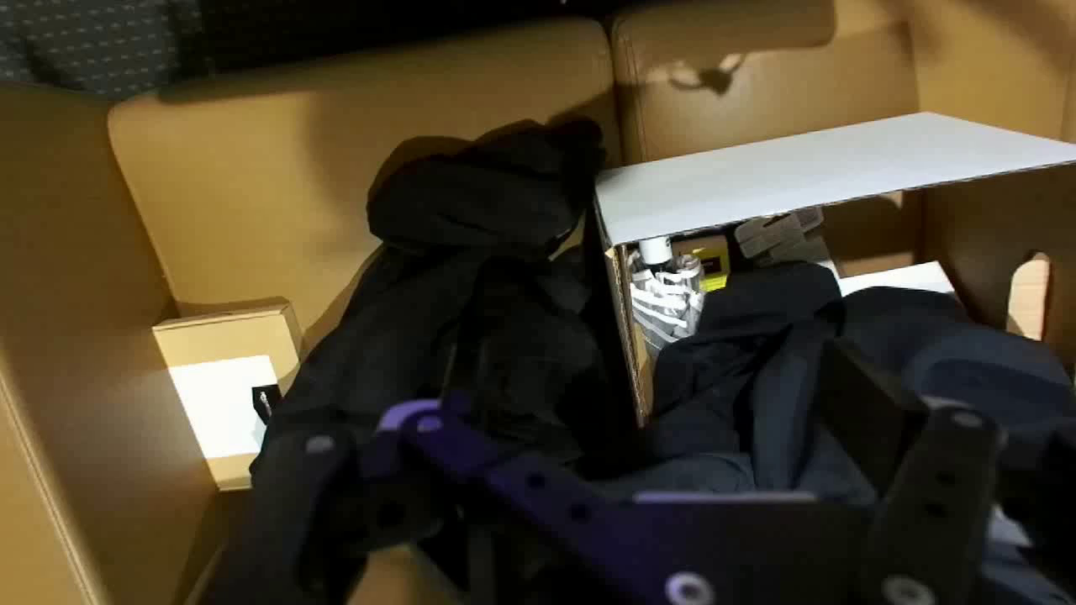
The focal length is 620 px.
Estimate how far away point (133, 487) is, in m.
0.605
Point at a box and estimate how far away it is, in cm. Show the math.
Pixel: (229, 351)
Edges: (186, 412), (296, 368)
Apparent span = sqrt((296 - 186)^2 + (412 - 368)^2) = 118 px
Physical span: about 14.4 cm
Depth = focal length * physical span / apparent span = 620 * 14.4 / 118 = 75.7 cm
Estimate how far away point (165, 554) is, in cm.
63.7
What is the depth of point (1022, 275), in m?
0.579
